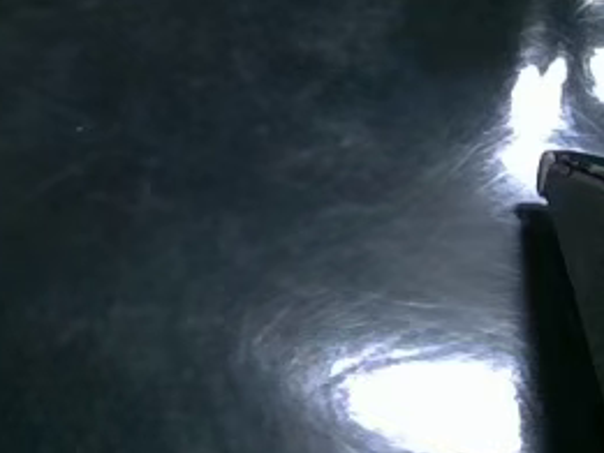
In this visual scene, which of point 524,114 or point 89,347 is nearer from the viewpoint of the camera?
point 89,347

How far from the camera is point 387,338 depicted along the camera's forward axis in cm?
10.2

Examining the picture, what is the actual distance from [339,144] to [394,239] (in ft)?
0.049

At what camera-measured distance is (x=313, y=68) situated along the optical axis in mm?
123

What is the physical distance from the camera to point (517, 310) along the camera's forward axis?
0.344 ft

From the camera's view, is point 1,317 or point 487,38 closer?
point 1,317

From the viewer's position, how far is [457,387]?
0.100m

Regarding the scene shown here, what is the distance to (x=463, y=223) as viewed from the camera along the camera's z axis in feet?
0.364

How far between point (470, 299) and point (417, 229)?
0.010m

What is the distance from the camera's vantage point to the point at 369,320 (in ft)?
0.337

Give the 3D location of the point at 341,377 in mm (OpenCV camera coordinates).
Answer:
(4, 15, 99)

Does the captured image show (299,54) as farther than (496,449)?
Yes

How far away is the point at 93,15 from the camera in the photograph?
12.5 cm

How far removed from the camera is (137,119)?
0.379 ft

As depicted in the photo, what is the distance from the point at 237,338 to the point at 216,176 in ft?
0.071

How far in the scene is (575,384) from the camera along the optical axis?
0.100 m

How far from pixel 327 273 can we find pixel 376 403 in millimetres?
15

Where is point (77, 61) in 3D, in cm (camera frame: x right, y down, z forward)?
(-3.0, -2.2, 12.0)

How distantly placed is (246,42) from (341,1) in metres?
0.016

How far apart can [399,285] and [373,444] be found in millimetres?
18

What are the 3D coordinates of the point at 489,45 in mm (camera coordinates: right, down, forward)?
(25, -25, 127)
